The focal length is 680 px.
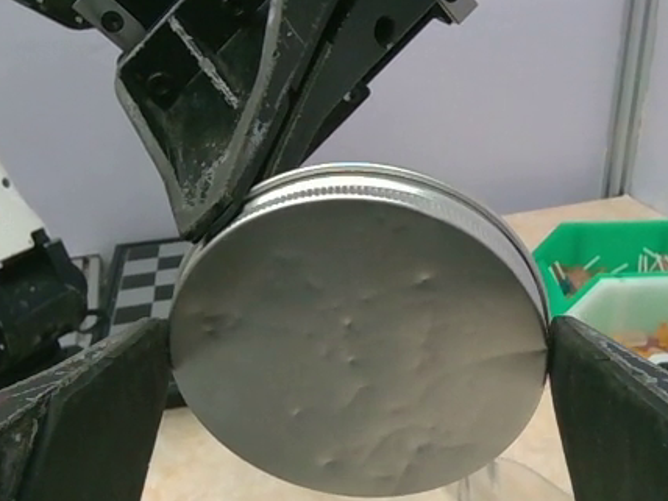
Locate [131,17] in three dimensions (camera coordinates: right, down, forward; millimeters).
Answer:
(-57, -66, 193)

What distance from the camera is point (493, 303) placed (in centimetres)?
13.2

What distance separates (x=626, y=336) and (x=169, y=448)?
0.386m

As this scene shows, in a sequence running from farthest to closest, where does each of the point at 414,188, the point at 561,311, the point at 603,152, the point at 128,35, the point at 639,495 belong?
the point at 603,152, the point at 561,311, the point at 128,35, the point at 414,188, the point at 639,495

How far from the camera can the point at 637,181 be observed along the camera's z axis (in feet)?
3.121

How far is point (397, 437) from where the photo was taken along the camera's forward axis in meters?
0.148

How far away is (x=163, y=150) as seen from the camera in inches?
6.53

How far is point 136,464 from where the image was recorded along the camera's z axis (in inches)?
5.12

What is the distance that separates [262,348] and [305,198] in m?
0.034

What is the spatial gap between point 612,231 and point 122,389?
0.629 metres

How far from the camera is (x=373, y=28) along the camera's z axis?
17.8cm

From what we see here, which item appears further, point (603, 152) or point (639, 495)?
point (603, 152)

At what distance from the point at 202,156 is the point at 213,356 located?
0.144ft

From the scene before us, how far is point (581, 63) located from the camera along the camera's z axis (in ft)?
2.921

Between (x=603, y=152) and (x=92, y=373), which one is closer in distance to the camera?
(x=92, y=373)

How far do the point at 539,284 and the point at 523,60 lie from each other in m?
0.796

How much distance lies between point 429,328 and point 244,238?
0.041m

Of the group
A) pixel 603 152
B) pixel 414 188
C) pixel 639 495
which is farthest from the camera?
pixel 603 152

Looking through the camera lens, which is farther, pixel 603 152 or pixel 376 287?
pixel 603 152

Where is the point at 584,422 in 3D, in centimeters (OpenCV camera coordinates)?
(4.6, 3.2, 12.2)

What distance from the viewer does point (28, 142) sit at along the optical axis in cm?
74.6

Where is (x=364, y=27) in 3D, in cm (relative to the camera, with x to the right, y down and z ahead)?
(0.8, -5.8, 17.5)

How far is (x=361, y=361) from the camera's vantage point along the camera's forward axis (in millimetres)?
140
